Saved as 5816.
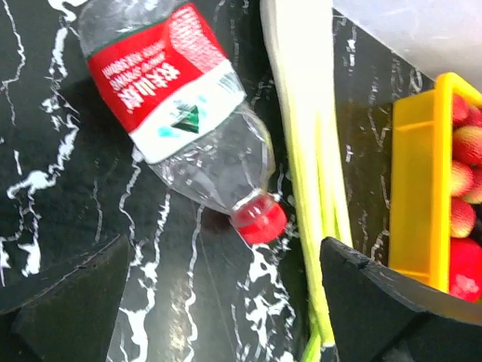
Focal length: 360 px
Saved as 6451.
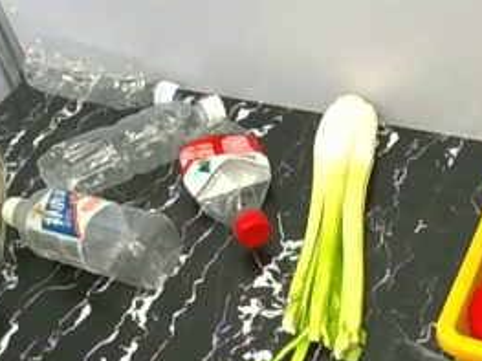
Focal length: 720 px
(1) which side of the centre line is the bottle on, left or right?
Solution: left
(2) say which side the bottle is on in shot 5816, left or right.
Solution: left
